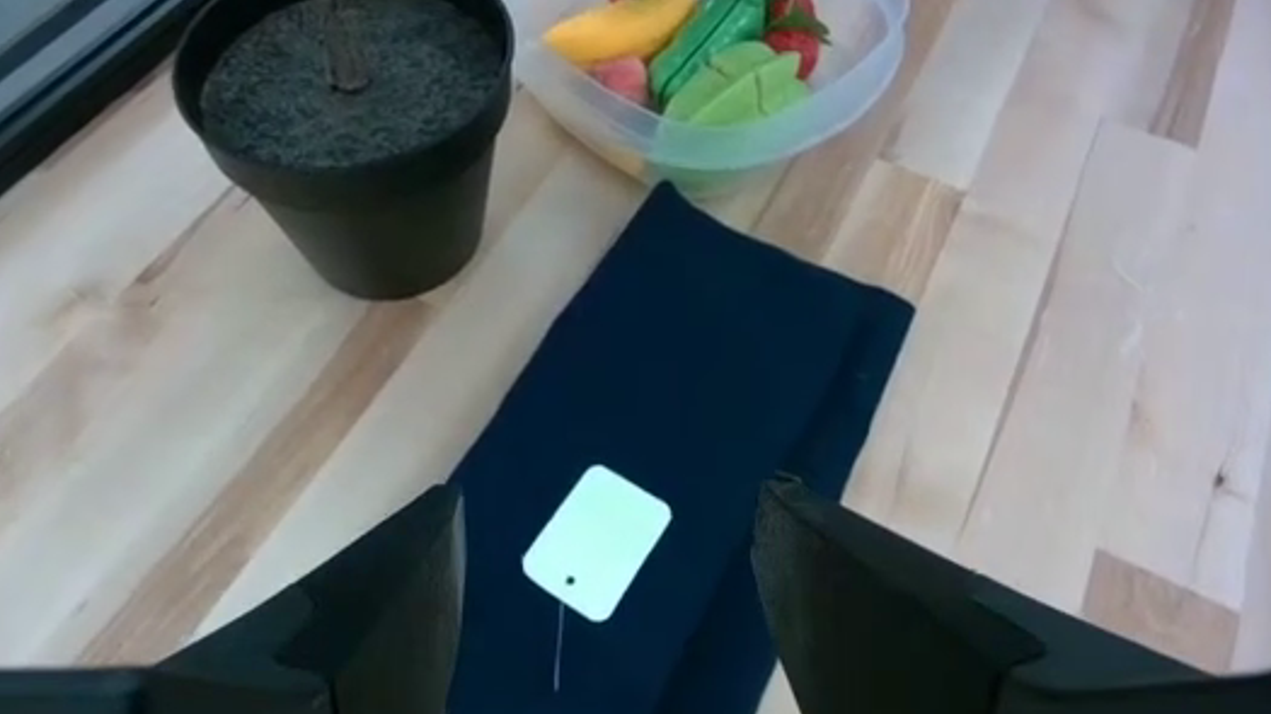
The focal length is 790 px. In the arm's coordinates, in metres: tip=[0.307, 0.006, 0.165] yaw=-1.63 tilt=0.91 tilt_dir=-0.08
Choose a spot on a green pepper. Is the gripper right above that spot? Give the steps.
Green pepper: pixel (725, 22)
Where the gripper would land: (554, 711)
Gap right in the image ≈ 0.084 m
Gap up in the image ≈ 0.297 m
Image right, in the arm's axes = (cos(yaw), sin(yaw)) = (cos(-1.63), sin(-1.63)) = (-0.059, -0.998)
Image up, in the arm's axes = (-sin(yaw), cos(yaw)) = (0.998, -0.059)
Move = gap right × image right + gap up × image up = 0.084 × (-0.059, -0.998) + 0.297 × (0.998, -0.059) = (0.291, -0.101) m
Target = tip + move = (0.307, 0.006) + (0.291, -0.101) = (0.598, -0.095) m
Length of the move = √(0.291² + (-0.101)²) = 0.308 m
Lined up (within 0.02 m)? 0.308 ≥ 0.02, so no
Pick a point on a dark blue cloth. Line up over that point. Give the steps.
Dark blue cloth: pixel (708, 369)
Where the gripper would land: (554, 711)
Gap right in the image ≈ 0.063 m
Gap up in the image ≈ 0.126 m
Image right, in the arm's axes = (cos(yaw), sin(yaw)) = (cos(-1.63), sin(-1.63)) = (-0.059, -0.998)
Image up, in the arm's axes = (-sin(yaw), cos(yaw)) = (0.998, -0.059)
Move = gap right × image right + gap up × image up = 0.063 × (-0.059, -0.998) + 0.126 × (0.998, -0.059) = (0.122, -0.070) m
Target = tip + move = (0.307, 0.006) + (0.122, -0.070) = (0.429, -0.064) m
Length of the move = √(0.122² + (-0.070)²) = 0.141 m
Lined up before moving (within 0.02 m)? 0.141 ≥ 0.02, so no
